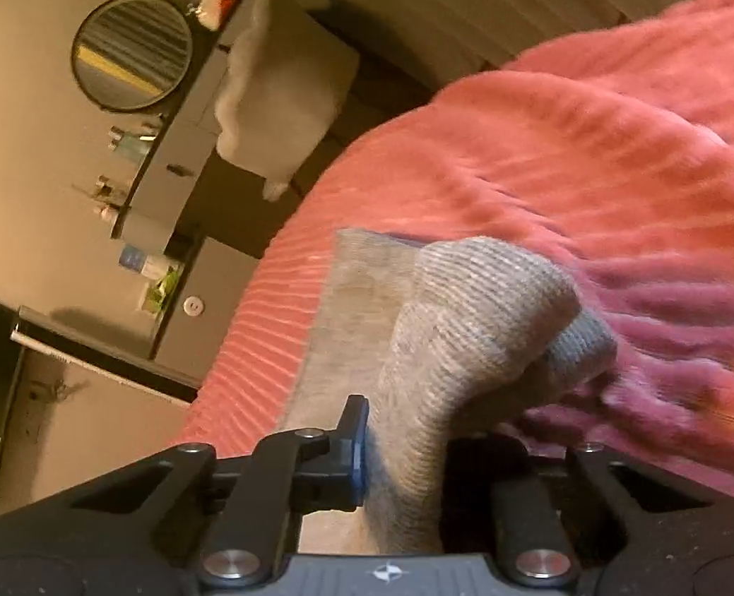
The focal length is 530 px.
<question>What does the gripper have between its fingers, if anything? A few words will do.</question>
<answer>A greyish-beige knitted fabric item</answer>
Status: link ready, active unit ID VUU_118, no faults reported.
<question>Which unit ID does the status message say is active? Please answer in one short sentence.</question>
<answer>The active unit ID is VUU_118.</answer>
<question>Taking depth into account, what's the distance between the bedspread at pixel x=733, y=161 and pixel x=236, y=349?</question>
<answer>54 cm</answer>
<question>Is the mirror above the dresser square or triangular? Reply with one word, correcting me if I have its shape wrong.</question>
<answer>Round</answer>
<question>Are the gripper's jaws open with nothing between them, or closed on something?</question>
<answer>The gripper is closed on something.</answer>
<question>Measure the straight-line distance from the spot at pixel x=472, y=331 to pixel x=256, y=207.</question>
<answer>141 cm</answer>
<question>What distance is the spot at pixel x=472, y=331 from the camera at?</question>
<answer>9 cm</answer>
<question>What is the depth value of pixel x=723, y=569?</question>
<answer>5 cm</answer>
